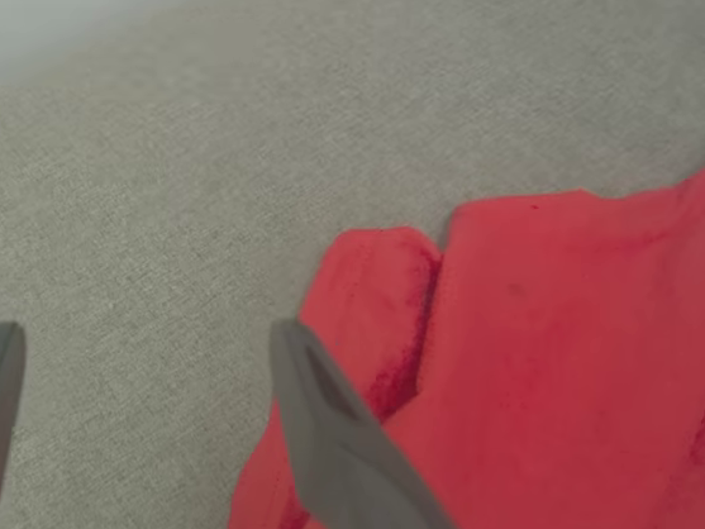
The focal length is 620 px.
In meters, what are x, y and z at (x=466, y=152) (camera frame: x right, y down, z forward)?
(0.053, -0.055, 0.338)

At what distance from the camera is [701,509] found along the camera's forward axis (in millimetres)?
247

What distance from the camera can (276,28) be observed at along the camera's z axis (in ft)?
1.25

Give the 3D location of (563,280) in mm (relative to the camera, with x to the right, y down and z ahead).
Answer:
(86, 7, 296)

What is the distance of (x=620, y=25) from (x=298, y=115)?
0.635 feet

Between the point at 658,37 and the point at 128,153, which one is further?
the point at 658,37

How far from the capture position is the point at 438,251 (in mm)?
279

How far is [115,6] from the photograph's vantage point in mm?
539

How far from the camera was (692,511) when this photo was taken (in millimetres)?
246

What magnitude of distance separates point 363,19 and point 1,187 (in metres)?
0.23

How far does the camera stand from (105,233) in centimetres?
28.5

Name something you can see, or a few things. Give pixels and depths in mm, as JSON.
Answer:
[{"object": "red cloth", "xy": [630, 404], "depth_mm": 265}]

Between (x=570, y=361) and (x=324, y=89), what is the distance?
0.605ft

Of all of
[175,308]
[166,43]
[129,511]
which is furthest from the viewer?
[166,43]

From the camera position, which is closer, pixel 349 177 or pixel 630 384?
pixel 630 384

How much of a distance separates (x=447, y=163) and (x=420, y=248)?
0.07 meters

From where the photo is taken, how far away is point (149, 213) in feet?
0.97

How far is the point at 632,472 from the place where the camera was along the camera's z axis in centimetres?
24.9
